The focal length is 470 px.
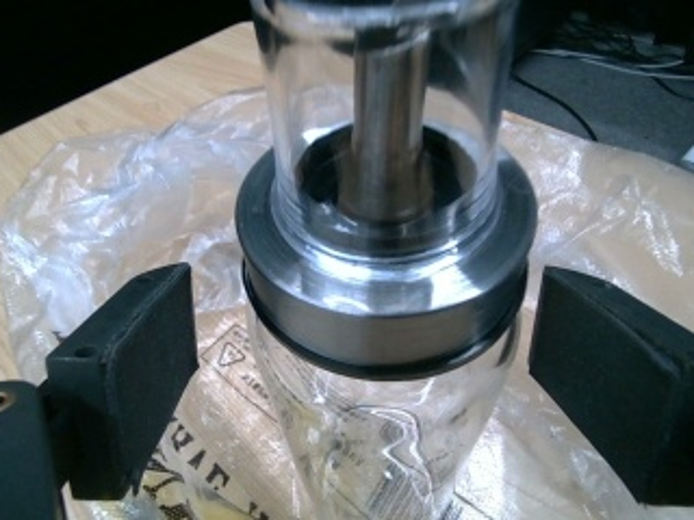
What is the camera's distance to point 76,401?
63 millimetres

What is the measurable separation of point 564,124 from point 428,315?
154.9cm

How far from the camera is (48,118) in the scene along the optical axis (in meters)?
0.42

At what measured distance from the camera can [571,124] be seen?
1420mm

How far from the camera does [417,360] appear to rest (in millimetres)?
74

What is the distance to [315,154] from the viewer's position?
61 mm

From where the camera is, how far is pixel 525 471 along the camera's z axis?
0.670ft

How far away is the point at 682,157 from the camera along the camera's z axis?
1.30 meters

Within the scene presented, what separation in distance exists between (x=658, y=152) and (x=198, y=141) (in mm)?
1443

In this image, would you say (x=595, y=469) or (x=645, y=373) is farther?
(x=595, y=469)

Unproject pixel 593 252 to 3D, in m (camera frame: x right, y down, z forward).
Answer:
(0.096, -0.003, 0.189)

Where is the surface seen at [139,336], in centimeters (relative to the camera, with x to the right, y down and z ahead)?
(-3.3, 1.2, 7.2)

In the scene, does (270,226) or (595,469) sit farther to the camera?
(595,469)

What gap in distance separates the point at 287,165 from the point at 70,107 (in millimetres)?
466

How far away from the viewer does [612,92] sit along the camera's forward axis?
152.3 cm

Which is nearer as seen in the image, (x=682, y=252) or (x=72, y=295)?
(x=682, y=252)

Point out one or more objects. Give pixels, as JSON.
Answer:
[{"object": "clear grinder", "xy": [384, 248]}]
